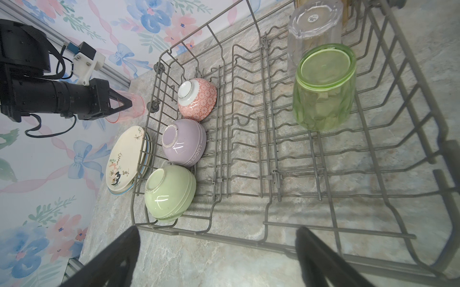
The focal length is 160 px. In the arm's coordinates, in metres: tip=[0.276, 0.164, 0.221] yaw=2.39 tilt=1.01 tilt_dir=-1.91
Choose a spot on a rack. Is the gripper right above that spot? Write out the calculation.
Rack: at (363, 181)
Spot straight below the gripper: (282, 225)
Offset right in the image: about 0.109 m
Offset up in the image: about 0.051 m
Image right, in the arm's axes = (cos(yaw), sin(yaw)) = (cos(2.39), sin(2.39)) = (-0.731, 0.683)
Image up, in the arm's axes = (-sin(yaw), cos(yaw)) = (-0.683, -0.731)
Move = offset right * image right + offset up * image up = 0.109 * (-0.731, 0.683) + 0.051 * (-0.683, -0.731) = (-0.115, 0.037) m
Goal = tip + move = (0.276, 0.164) + (-0.115, 0.037) = (0.161, 0.201) m
Distance to move = sqrt((-0.115)^2 + 0.037^2) = 0.121 m
Lined up (within 0.02 m)? 0.121 >= 0.02, so no
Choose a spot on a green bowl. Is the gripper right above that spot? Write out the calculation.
Green bowl: at (171, 182)
Spot straight below the gripper: (282, 225)
Offset right in the image: about -0.185 m
Offset up in the image: about 0.072 m
Image right, in the arm's axes = (cos(yaw), sin(yaw)) = (cos(2.39), sin(2.39)) = (-0.731, 0.683)
Image up, in the arm's axes = (-sin(yaw), cos(yaw)) = (-0.683, -0.731)
Move = offset right * image right + offset up * image up = -0.185 * (-0.731, 0.683) + 0.072 * (-0.683, -0.731) = (0.086, -0.179) m
Goal = tip + move = (0.276, 0.164) + (0.086, -0.179) = (0.362, -0.015) m
Distance to move = sqrt(0.086^2 + (-0.179)^2) = 0.199 m
Lined up (within 0.02 m)? 0.199 >= 0.02, so no
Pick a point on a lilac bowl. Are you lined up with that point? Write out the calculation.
Lilac bowl: at (184, 135)
Spot straight below the gripper: (282, 225)
Offset right in the image: about -0.168 m
Offset up in the image: about 0.165 m
Image right, in the arm's axes = (cos(yaw), sin(yaw)) = (cos(2.39), sin(2.39)) = (-0.731, 0.683)
Image up, in the arm's axes = (-sin(yaw), cos(yaw)) = (-0.683, -0.731)
Move = offset right * image right + offset up * image up = -0.168 * (-0.731, 0.683) + 0.165 * (-0.683, -0.731) = (0.010, -0.235) m
Goal = tip + move = (0.276, 0.164) + (0.010, -0.235) = (0.286, -0.071) m
Distance to move = sqrt(0.010^2 + (-0.235)^2) = 0.235 m
Lined up (within 0.02 m)? 0.235 >= 0.02, so no
